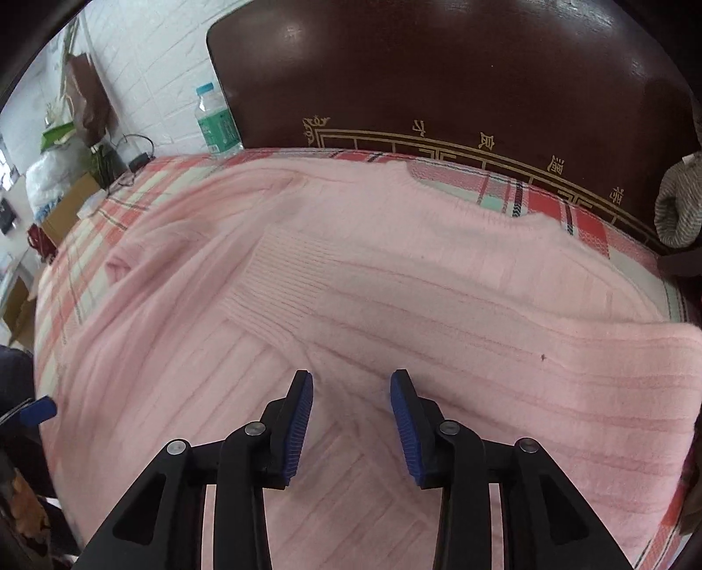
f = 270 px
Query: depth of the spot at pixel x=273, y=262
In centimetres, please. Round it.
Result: Close to 18 centimetres.
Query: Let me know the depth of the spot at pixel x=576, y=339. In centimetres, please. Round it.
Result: Around 11 centimetres.
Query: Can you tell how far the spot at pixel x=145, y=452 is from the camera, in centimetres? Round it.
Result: It's 12 centimetres away.
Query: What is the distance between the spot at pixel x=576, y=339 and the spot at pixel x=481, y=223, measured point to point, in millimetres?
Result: About 101 millimetres apart.
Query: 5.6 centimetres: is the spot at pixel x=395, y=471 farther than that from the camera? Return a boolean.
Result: True
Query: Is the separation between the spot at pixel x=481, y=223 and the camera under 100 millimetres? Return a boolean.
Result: False
